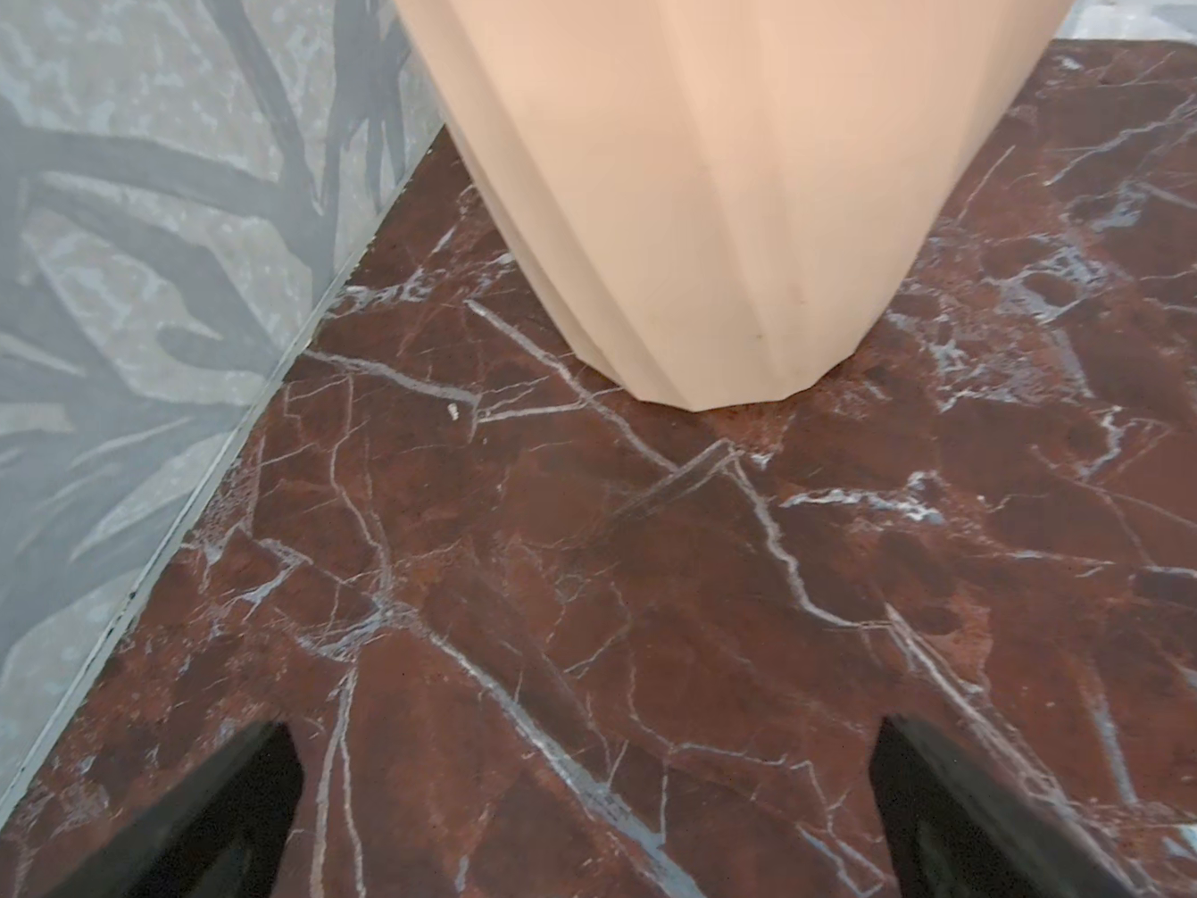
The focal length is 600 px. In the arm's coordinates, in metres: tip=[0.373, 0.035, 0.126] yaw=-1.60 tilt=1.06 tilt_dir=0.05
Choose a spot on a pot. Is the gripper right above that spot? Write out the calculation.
Pot: at (731, 157)
Spot straight below the gripper: (641, 793)
Gap right in the picture ≈ 0.036 m
Gap up in the picture ≈ 0.103 m
Picture right, in the arm's axes = (cos(yaw), sin(yaw)) = (cos(-1.60), sin(-1.60)) = (-0.029, -1.000)
Picture up, in the arm's axes = (-sin(yaw), cos(yaw)) = (1.000, -0.029)
Move = gap right × picture right + gap up × picture up = 0.036 × (-0.029, -1.000) + 0.103 × (1.000, -0.029) = (0.102, -0.039) m
Target = tip + move = (0.373, 0.035) + (0.102, -0.039) = (0.475, -0.004) m
Distance to move = √(0.102² + (-0.039)²) = 0.109 m
Lined up (within 0.02 m)? 0.109 ≥ 0.02, so no
